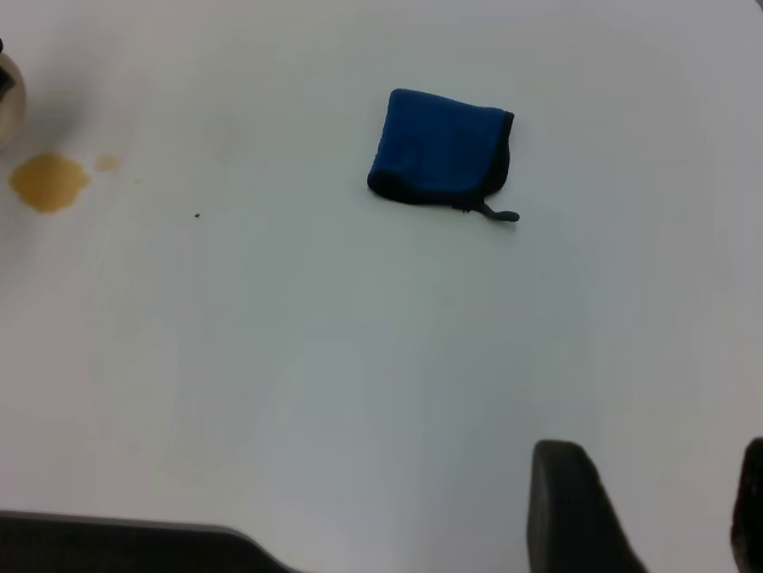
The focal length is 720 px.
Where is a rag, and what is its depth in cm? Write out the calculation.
Pixel: (438, 149)
Edge pixels: (380, 141), (508, 165)
Size in pixels = √((508 − 380)² + (165 − 141)²) = 130 px
Physical size ≈ 10.9 cm
Depth = focal length × physical size / size in pixels = 720 × 10.9 / 130 = 60.4 cm
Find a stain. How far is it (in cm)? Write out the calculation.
Pixel: (49, 182)
Edge pixels: (29, 205), (65, 158)
Size in pixels = √((65 − 29)² + (205 − 158)²) = 59 px
Physical size ≈ 5.2 cm
Depth = focal length × physical size / size in pixels = 720 × 5.2 / 59 = 63.5 cm
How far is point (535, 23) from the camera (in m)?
0.720
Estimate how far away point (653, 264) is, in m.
0.567
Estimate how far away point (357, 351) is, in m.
0.521
